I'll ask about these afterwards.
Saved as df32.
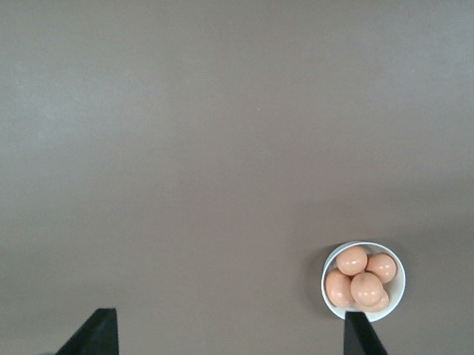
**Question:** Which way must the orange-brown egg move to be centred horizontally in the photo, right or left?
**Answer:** left

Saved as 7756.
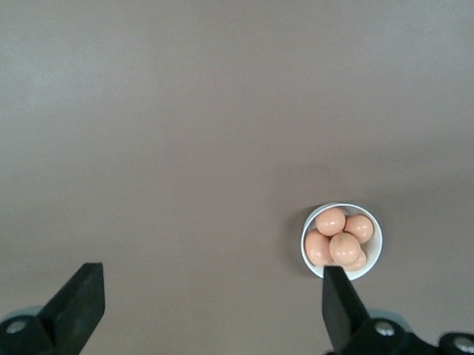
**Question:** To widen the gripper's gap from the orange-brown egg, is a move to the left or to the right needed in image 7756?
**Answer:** left

